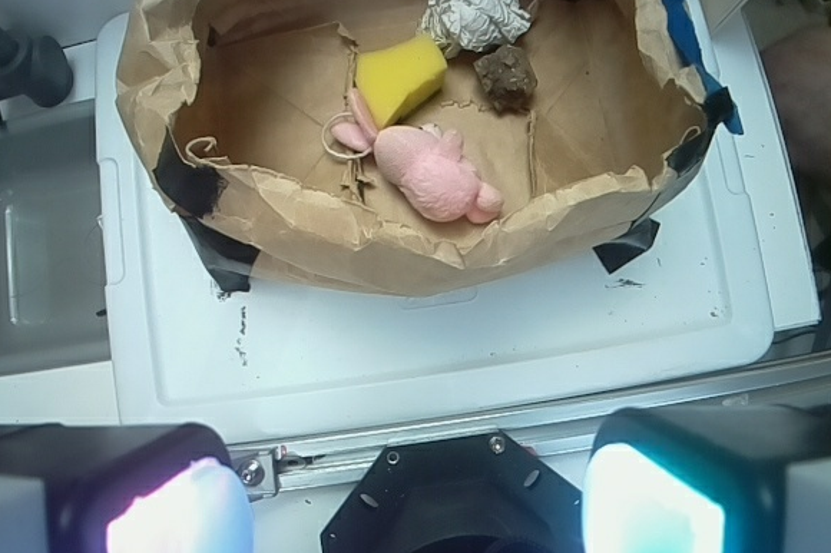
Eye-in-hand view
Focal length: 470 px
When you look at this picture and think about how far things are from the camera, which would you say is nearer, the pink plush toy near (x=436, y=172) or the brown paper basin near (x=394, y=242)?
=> Going with the brown paper basin.
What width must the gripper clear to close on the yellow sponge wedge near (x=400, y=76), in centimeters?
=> Probably around 5.4 cm.
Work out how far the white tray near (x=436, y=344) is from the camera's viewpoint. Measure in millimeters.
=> I'd say 285 mm.
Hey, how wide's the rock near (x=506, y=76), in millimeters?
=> Somewhere near 30 mm.
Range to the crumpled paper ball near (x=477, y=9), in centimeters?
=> About 25.7 cm from the camera.
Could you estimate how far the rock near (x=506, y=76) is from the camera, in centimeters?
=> 26.7 cm or so.
